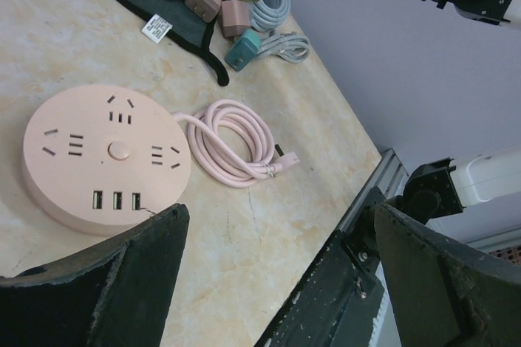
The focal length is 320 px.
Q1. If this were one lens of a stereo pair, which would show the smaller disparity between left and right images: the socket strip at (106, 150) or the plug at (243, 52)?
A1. the plug

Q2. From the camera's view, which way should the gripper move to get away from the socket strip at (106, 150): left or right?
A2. right

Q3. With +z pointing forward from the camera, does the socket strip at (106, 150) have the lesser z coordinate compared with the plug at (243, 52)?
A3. yes

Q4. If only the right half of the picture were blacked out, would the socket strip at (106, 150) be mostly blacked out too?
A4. no

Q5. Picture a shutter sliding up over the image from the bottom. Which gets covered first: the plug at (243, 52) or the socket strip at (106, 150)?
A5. the socket strip

